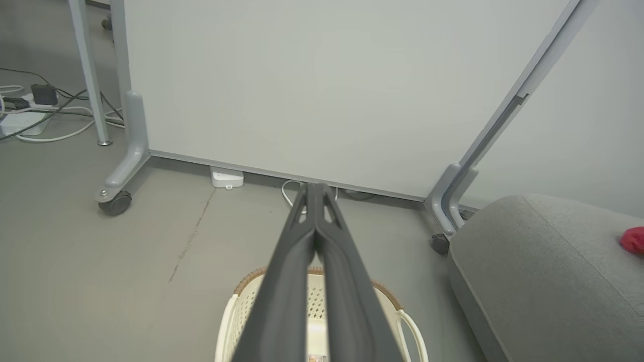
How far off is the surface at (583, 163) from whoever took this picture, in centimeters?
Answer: around 83.5 cm
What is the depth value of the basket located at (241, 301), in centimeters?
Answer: around 38.9 cm
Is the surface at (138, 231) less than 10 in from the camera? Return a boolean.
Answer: false
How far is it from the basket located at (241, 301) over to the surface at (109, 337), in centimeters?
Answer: around 25.2 cm
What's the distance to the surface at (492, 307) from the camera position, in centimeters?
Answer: around 49.1 cm
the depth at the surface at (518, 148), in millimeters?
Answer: around 790 mm
